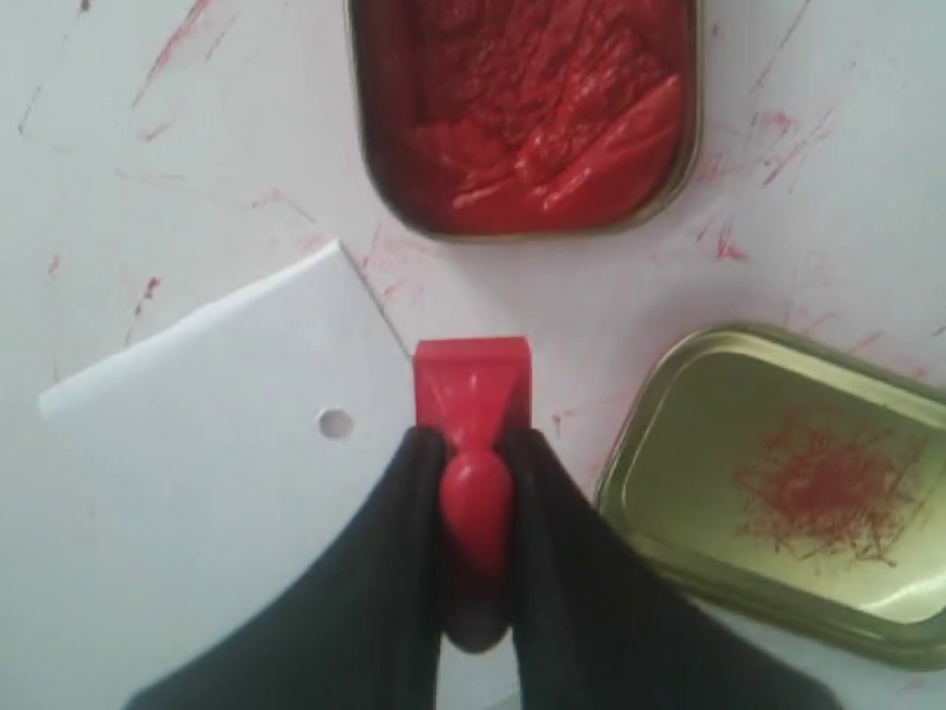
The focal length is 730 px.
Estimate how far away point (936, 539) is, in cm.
22.3
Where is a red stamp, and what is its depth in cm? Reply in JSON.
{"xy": [470, 404], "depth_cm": 11.6}
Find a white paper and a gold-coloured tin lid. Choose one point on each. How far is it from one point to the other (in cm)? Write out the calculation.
White paper: pixel (237, 490), depth ≈ 22.1 cm
Gold-coloured tin lid: pixel (791, 496), depth ≈ 22.0 cm
Offset in the image plane ≈ 16.6 cm
Depth offset = 22.1 - 22.0 = 0.1 cm
Straight-line distance = sqrt(offset in the image plane^2 + depth offset^2) = sqrt(16.6^2 + 0.1^2) = 16.6 cm
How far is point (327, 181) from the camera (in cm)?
20.4
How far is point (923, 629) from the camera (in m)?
0.230
